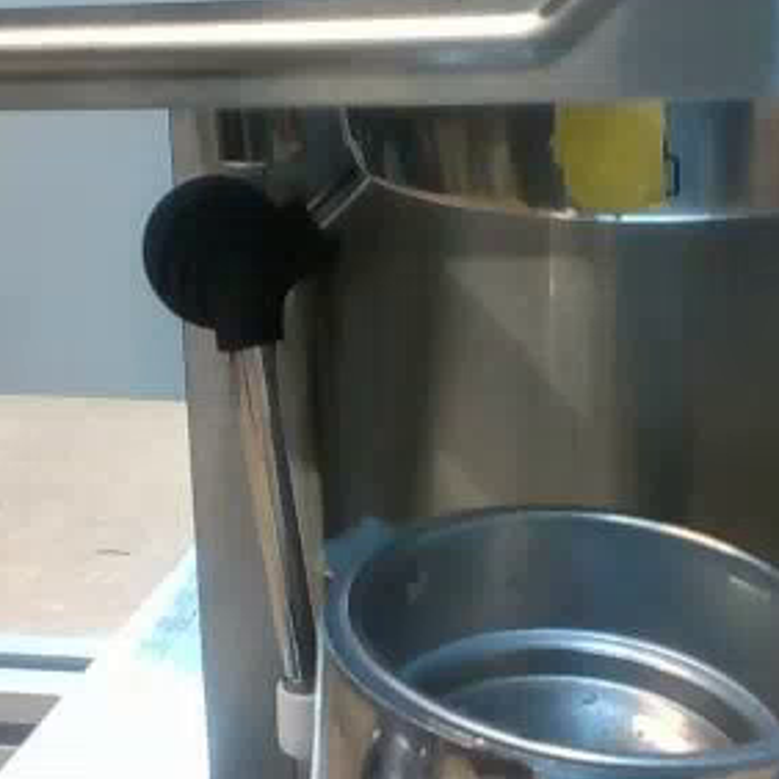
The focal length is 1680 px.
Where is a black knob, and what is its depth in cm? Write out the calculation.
Position in the image: (227, 252)
Endpoints: (152, 213), (286, 291)
Apparent span = √((286 − 152)² + (291 − 213)²) = 155 px
True span ≈ 2.7 cm
Distance = focal length × true span / apparent span = 1680 × 2.7 / 155 = 29.3 cm
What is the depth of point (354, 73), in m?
0.170
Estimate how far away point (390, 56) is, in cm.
16.8
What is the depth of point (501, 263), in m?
0.298
